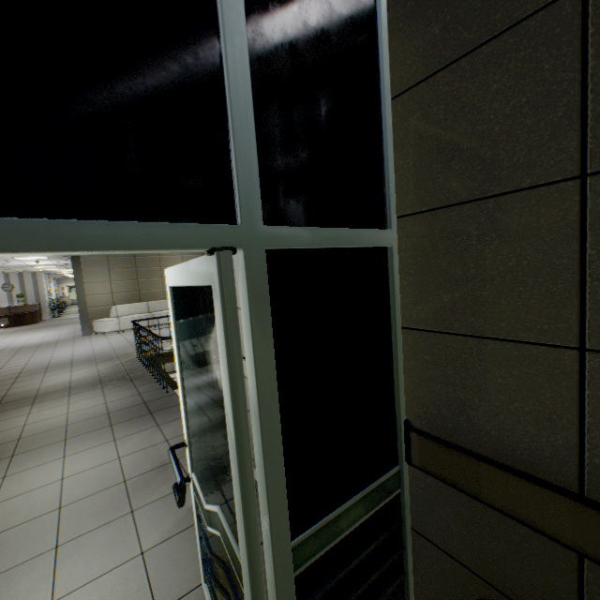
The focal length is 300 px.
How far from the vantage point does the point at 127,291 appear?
12953 mm

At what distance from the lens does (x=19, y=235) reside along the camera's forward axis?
0.60 metres

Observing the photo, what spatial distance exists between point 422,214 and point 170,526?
2.85m

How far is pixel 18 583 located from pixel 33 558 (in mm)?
191

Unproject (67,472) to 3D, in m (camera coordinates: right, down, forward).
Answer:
(-2.44, 1.82, 3.15)

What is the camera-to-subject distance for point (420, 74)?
45.3 inches

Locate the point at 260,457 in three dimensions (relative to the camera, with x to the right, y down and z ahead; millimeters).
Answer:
(-128, 506, 966)

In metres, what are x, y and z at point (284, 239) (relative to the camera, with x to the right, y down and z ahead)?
(-0.05, -0.19, 0.97)

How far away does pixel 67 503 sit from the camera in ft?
8.84

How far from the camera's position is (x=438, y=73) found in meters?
1.10

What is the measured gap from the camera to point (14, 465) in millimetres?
3363

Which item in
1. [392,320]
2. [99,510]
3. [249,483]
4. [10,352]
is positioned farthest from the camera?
[10,352]

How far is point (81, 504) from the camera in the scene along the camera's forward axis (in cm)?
267

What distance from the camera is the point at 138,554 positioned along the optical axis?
2.13 m

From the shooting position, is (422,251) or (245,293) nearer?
(245,293)

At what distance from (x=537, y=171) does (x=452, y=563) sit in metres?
1.57

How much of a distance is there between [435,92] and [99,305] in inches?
563

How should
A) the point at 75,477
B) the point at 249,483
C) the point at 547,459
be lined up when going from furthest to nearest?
1. the point at 75,477
2. the point at 547,459
3. the point at 249,483

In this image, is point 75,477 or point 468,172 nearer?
point 468,172

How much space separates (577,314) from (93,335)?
14.7 metres

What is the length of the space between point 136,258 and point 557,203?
1464 centimetres

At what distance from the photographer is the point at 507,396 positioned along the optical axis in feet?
3.41

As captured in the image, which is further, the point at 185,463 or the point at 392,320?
the point at 185,463
